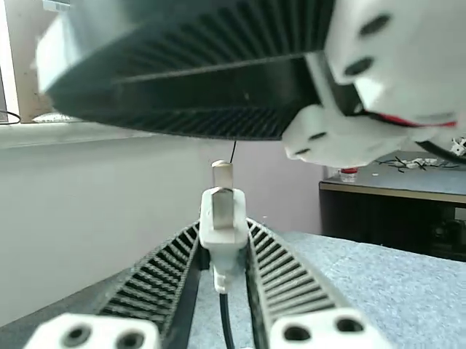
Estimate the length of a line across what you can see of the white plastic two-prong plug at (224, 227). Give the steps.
Physical size ~ 1.7 cm
Edge pixels: (199, 227), (247, 227)
Size in the image = 247 - 199 = 48 px
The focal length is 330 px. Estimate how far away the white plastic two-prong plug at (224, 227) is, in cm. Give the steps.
Depth = focal length * physical size / size in the image = 330 * 1.7 / 48 = 11.7 cm
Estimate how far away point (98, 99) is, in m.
0.080
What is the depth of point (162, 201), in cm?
63.6
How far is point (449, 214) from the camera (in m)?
1.670
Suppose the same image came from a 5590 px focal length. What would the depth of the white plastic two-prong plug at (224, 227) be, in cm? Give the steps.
Depth = focal length * physical size / size in the image = 5590 * 1.7 / 48 = 198.0 cm
